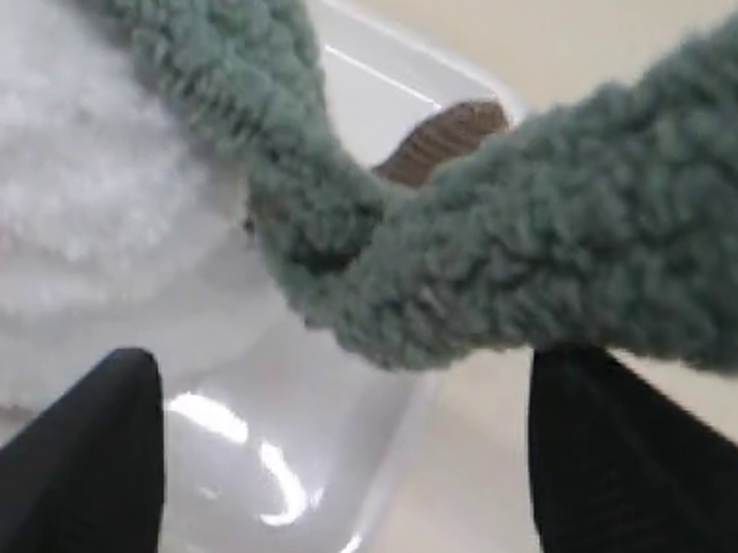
1. How far away from the viewer does the spot at pixel column 2, row 550 sit in centimeters? A rough figure will do. Number only.
7
2. The spot at pixel column 26, row 261 — depth in centimeters? A rough figure will do. Number only.
16
3. Depth to the spot at pixel column 232, row 507, please. Answer in centimeters. A rough figure will do. Number only.
31
4. How far into the scene is the spot at pixel column 257, row 315, counting from the camera in centimeters? A rough figure will do. Number only.
25
5. What is the distance between the spot at pixel column 232, row 507 and the spot at pixel column 257, row 392, measured point to point in centimeters? A rough figure will do. Number only.
4
6. Now find how far the spot at pixel column 2, row 550 is from the spot at pixel column 257, row 315. Answer in centimeters. A rough figure will do. Number only.
17
